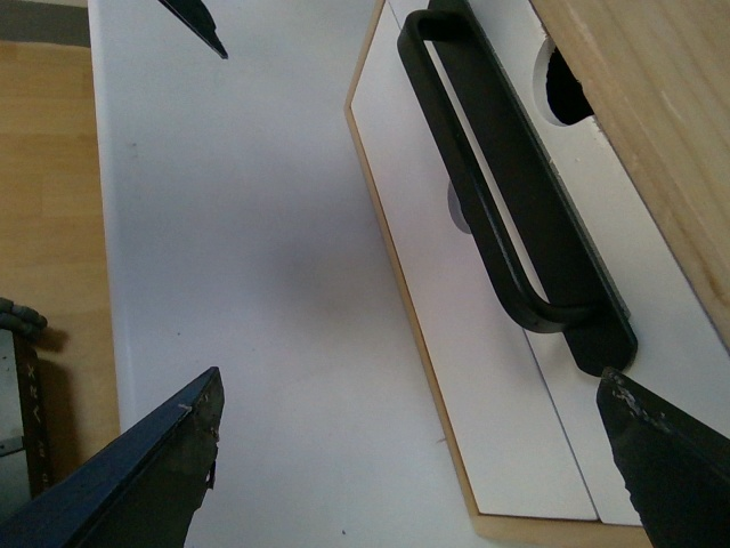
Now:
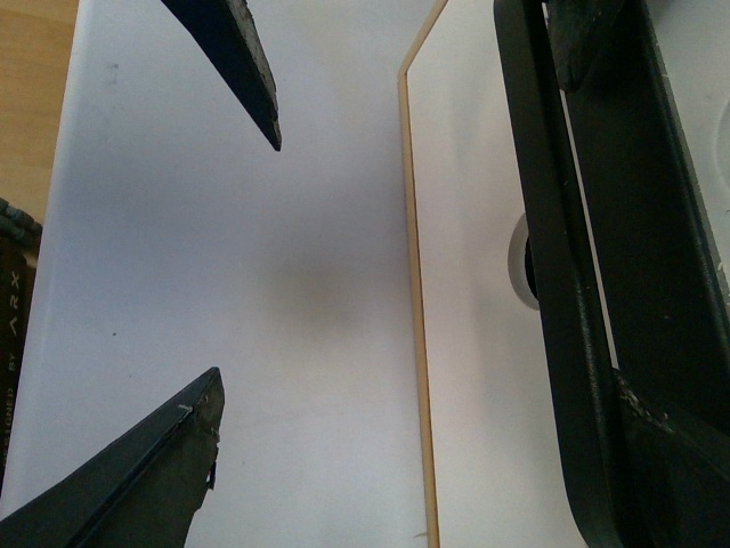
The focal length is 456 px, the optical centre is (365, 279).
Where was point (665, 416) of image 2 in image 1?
on the gripper
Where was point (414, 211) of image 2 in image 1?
[380, 205]
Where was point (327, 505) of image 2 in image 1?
[365, 429]
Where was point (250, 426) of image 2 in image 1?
[293, 382]
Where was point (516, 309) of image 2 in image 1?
[461, 239]
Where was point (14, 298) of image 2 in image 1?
[33, 388]
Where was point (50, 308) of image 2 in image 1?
[128, 324]
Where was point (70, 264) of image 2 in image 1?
[134, 290]
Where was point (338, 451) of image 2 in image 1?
[363, 389]
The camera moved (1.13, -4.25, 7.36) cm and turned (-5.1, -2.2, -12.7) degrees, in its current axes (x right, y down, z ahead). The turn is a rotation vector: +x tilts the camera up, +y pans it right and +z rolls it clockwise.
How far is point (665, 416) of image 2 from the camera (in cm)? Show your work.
Match in image 1: it moves with the camera, so can't triangulate
Depth by eye ≈ 8.1 cm
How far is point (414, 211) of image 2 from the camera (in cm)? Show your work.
Match in image 1: (380, 205)
Lens distortion: small
Without the rotation = (380, 205) rotated by (5.1, 2.2, 12.7) degrees = (419, 170)
Parallax in y = 170 - 211 = -41 px
Pixels from centre = 170 - 279 = -109 px
Depth = (focal length × move down - pixels from centre × move ahead) / parallax = (456 × (-4.25) - (-109) × 7.36) / (-41) = (-1938 - (-802.24)) / (-41) = -1135.76 / (-41) = 27.7 cm
